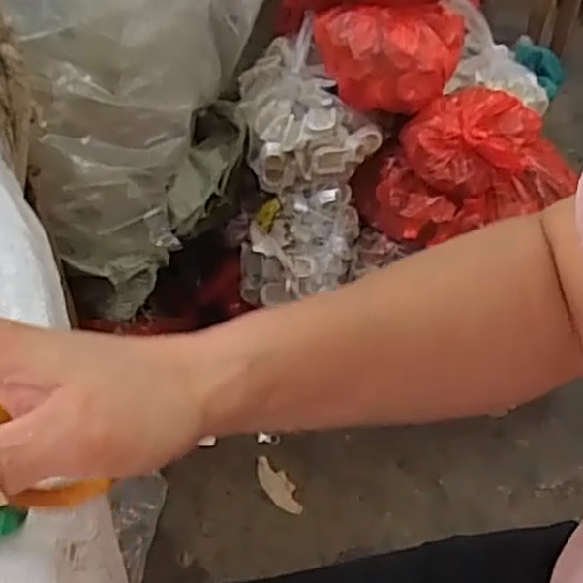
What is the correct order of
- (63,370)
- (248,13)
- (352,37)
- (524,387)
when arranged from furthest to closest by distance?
(248,13)
(352,37)
(524,387)
(63,370)

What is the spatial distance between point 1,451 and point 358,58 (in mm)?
955

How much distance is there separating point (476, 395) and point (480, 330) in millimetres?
33

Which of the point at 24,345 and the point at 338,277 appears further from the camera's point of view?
the point at 338,277

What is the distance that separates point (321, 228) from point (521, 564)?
76.5 cm

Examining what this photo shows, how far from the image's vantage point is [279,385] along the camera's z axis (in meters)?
0.265

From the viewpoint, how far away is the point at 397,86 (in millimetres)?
1076

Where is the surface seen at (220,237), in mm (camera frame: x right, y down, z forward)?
(-119, -89, 1240)

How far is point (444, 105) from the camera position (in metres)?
1.103

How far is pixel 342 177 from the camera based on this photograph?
1.127m

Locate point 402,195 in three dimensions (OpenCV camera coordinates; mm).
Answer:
(169, -145, 1107)

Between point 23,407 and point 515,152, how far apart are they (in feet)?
3.189

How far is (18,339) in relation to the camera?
0.226 metres

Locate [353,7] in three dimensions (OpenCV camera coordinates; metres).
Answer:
(0.090, -0.400, 1.059)

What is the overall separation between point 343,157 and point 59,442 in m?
0.937

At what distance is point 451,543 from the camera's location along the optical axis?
18.53 inches

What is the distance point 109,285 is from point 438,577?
0.704 metres

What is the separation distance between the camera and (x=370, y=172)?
1.161m

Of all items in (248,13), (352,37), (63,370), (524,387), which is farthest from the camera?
(248,13)

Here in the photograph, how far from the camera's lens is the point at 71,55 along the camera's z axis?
3.201ft

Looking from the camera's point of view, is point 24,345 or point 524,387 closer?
point 24,345

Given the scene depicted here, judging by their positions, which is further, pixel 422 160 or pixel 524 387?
pixel 422 160

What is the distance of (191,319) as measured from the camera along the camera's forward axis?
1.214m
